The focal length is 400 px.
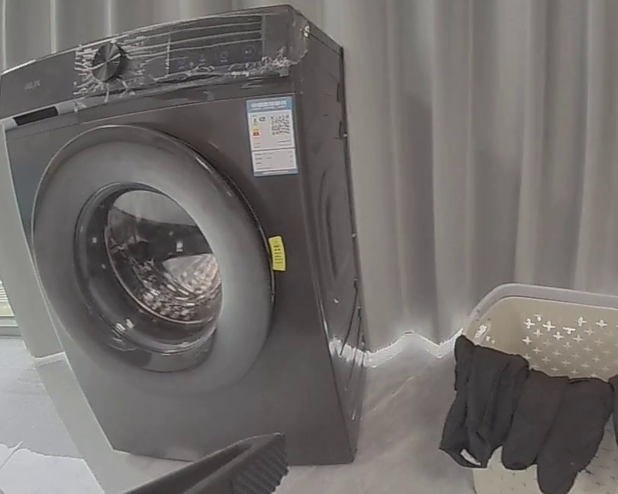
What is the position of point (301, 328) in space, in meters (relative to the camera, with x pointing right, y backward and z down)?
(-0.016, -0.685, 0.135)

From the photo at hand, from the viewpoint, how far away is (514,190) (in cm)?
93.5

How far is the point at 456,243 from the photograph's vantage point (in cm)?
105.1

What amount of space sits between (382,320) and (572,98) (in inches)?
31.90

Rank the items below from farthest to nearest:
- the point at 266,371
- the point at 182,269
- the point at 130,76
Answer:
the point at 182,269
the point at 266,371
the point at 130,76

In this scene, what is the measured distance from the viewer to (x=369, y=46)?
914 mm

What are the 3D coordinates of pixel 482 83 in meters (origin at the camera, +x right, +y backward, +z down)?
(0.420, -0.917, -0.430)

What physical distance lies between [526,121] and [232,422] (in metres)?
0.947

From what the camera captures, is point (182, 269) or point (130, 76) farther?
point (182, 269)

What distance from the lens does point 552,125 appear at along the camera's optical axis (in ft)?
2.943

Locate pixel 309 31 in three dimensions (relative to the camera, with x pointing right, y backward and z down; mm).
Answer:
(-17, -620, -343)

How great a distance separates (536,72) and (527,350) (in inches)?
26.68

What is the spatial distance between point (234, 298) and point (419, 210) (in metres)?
0.577

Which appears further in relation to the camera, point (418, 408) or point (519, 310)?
point (418, 408)

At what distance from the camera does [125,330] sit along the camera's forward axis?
0.780 metres

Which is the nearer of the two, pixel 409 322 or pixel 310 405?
pixel 310 405

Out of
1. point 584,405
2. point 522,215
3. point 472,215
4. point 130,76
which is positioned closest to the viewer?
point 584,405

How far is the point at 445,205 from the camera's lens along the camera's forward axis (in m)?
0.990

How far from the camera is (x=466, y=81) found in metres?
0.931

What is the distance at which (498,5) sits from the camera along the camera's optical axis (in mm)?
819

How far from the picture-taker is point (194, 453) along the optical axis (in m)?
0.860

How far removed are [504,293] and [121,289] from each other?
0.750 meters

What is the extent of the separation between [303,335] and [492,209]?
64.3 centimetres
